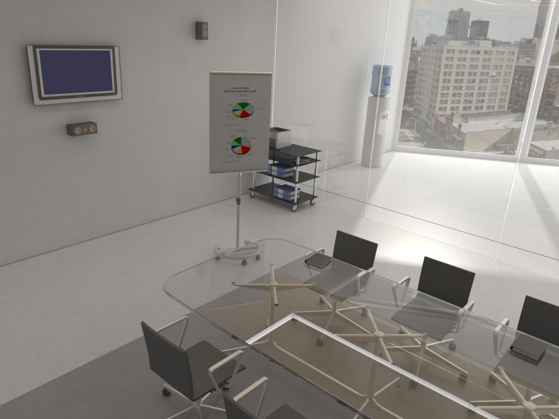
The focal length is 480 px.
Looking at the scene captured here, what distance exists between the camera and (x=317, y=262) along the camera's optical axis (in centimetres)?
392

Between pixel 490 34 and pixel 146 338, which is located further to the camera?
pixel 490 34

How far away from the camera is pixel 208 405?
128 inches

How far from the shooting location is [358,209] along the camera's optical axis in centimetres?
710

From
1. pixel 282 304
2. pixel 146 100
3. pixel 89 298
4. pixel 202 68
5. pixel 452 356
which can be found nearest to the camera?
pixel 452 356

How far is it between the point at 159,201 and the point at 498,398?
4.96 m

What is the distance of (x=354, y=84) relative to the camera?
666 cm

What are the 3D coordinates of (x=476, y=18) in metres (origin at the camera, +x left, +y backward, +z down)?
(-2.22, -5.44, -2.14)

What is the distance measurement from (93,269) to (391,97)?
421cm

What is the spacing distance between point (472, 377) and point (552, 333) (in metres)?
1.06

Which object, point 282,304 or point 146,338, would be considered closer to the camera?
point 146,338

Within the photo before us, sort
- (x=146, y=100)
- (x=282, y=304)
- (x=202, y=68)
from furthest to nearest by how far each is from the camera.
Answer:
(x=202, y=68) → (x=146, y=100) → (x=282, y=304)

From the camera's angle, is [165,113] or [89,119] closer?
[89,119]

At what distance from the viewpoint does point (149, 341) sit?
2.95 metres

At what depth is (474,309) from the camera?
15.8ft

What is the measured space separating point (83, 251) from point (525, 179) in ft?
16.8

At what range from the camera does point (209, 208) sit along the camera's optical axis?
280 inches

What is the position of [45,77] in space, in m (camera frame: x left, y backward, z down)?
(2.39, -4.93, -1.35)

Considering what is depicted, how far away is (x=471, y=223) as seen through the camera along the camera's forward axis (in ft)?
19.8

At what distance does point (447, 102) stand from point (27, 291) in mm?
5097

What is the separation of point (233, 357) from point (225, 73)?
297 cm

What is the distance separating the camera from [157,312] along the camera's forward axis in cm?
448

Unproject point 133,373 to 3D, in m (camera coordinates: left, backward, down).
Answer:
(1.11, -3.68, 1.25)
